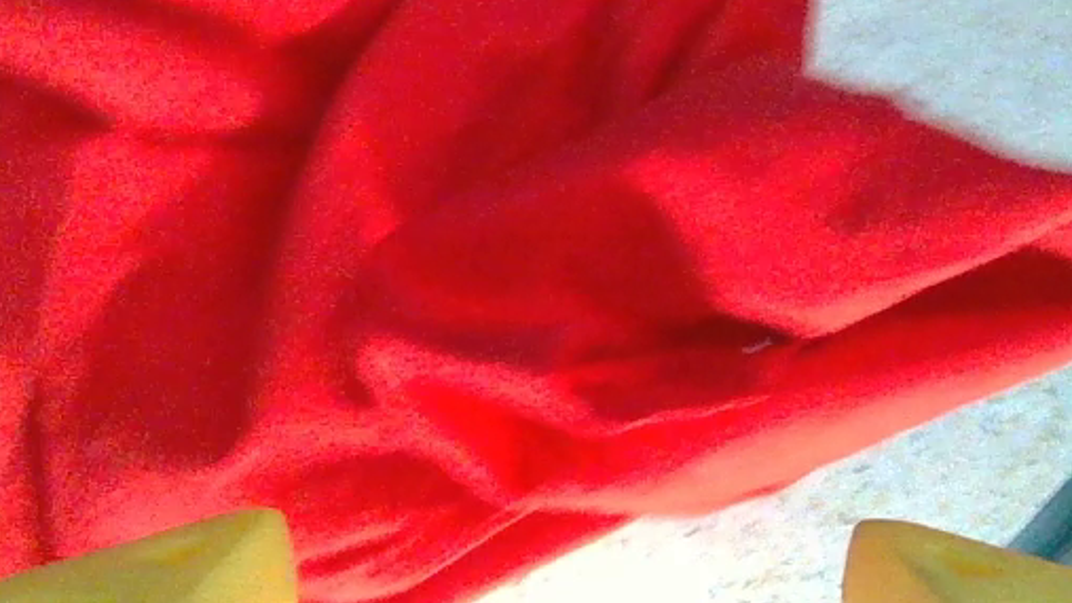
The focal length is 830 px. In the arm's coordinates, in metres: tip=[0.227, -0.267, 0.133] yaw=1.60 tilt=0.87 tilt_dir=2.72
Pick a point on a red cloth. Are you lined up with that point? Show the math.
Red cloth: at (371, 166)
Going straight down, the gripper lands at: (368, 531)
Gap right in the picture ≈ -0.011 m
Gap up in the picture ≈ 0.070 m
Picture right, in the arm's axes = (cos(yaw), sin(yaw)) = (cos(1.60), sin(1.60)) = (-0.029, 1.000)
Picture up, in the arm's axes = (-sin(yaw), cos(yaw)) = (-1.000, -0.029)
Move = gap right · picture right + gap up · picture up = -0.011 · (-0.029, 1.000) + 0.070 · (-1.000, -0.029) = (-0.070, -0.013) m
Target = tip + move = (0.227, -0.267) + (-0.070, -0.013) = (0.157, -0.280) m
Length of the move = √((-0.070)² + (-0.013)²) = 0.071 m
Lined up (within 0.02 m)? 0.071 ≥ 0.02, so no
